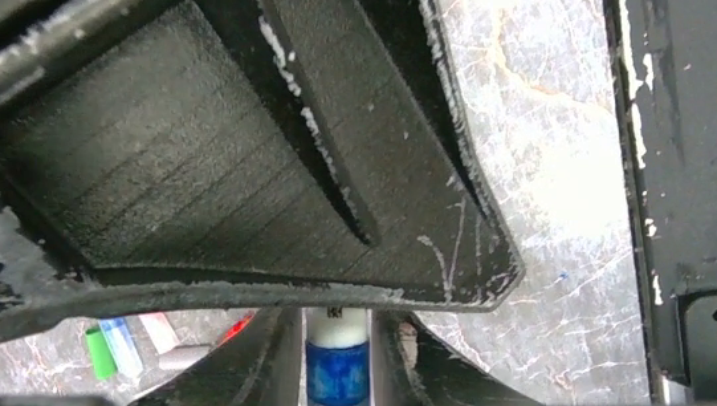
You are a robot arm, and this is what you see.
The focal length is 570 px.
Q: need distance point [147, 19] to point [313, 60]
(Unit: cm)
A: Point [147, 19] and point [313, 60] are 2.4 centimetres apart.
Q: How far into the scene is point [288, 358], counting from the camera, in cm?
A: The scene depth at point [288, 358] is 9.3 centimetres.
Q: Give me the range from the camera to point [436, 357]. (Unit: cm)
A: The distance between the camera and point [436, 357] comes out to 9.4 centimetres.
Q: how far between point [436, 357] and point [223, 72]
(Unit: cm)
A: Measured in 3D, the distance from point [436, 357] to point [223, 72] is 5.6 centimetres.
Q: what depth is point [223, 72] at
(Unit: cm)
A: By my estimate, point [223, 72] is 7.4 centimetres from the camera.
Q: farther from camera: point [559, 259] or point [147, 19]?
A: Given point [559, 259] and point [147, 19], the farther one from the lens is point [559, 259].
